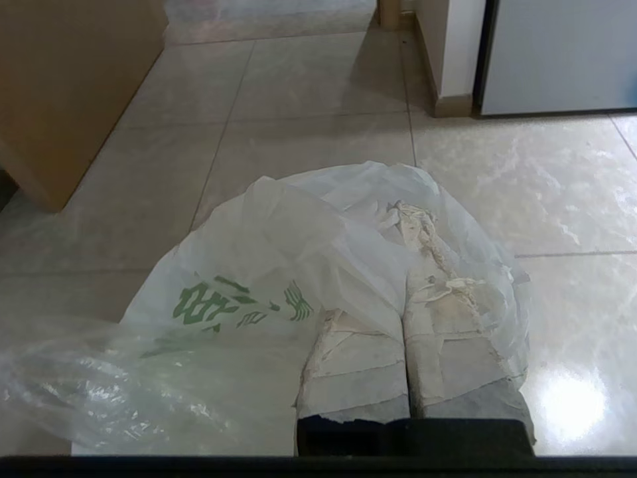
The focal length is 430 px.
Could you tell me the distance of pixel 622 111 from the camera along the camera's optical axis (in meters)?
1.255

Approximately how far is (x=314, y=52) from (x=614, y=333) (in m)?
1.451

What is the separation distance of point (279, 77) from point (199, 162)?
0.520 meters

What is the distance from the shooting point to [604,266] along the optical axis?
36.09 inches

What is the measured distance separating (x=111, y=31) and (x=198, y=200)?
787 mm

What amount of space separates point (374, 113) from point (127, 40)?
0.976 metres

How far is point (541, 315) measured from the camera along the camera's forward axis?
0.858 meters

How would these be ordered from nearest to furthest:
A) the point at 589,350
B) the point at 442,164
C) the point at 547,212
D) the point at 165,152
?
the point at 589,350, the point at 547,212, the point at 442,164, the point at 165,152

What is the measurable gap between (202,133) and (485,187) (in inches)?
36.11

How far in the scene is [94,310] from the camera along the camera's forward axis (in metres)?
1.031

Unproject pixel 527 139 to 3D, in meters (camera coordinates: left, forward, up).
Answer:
(-0.618, 1.227, 0.294)

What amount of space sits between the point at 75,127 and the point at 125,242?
17.75 inches

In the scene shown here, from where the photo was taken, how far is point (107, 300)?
3.434ft

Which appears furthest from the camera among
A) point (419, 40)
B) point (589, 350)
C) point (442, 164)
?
point (419, 40)

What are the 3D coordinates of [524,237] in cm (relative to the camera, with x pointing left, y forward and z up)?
(-49.5, 99.6, 0.4)

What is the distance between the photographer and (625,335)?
80.8 cm

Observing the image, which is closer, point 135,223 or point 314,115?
point 135,223

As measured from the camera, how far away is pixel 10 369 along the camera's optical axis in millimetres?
929

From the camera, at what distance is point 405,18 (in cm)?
175.7

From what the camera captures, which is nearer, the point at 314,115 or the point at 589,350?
the point at 589,350

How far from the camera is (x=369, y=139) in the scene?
51.98 inches

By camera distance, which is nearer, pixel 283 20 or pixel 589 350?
pixel 589 350

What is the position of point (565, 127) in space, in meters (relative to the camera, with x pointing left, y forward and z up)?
(-0.745, 1.242, 0.338)
